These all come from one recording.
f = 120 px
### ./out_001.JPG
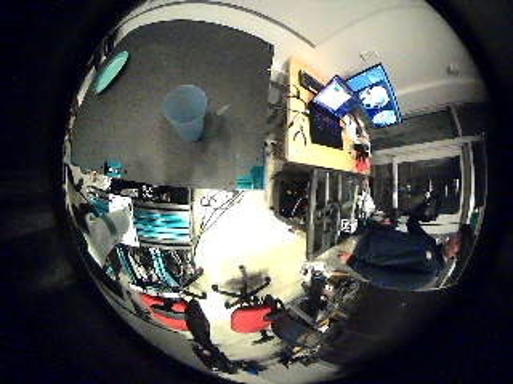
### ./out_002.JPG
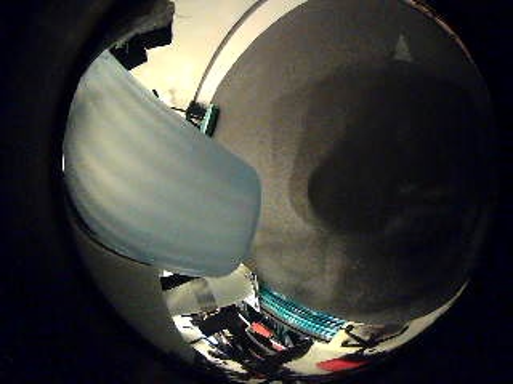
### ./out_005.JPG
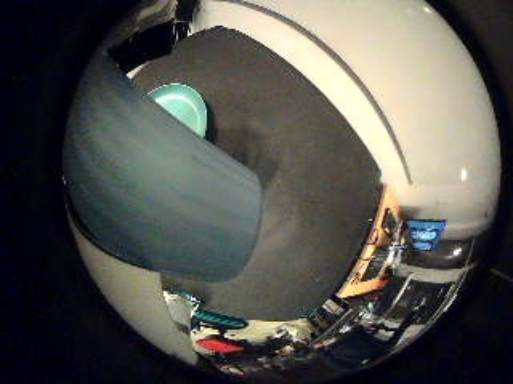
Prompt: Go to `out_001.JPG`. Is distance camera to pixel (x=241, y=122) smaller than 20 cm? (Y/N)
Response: N

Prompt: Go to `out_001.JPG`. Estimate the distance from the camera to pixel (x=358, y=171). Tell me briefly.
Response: 108.3 cm from the camera.

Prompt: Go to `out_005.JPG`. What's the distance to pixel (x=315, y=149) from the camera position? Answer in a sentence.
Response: I'd say 36.6 cm.

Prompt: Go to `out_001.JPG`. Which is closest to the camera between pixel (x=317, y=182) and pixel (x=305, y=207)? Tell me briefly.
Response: Should be pixel (x=317, y=182).

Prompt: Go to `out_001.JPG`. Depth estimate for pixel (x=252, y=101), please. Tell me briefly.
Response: 46.7 cm, roughly.

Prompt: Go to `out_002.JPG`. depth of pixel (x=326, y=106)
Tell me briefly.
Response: 12.3 cm.

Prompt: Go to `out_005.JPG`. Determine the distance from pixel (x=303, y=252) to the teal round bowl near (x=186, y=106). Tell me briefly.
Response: Roughly 51.0 cm in a straight line.

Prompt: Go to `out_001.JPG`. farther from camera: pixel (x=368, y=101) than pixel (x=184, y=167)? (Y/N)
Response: Y

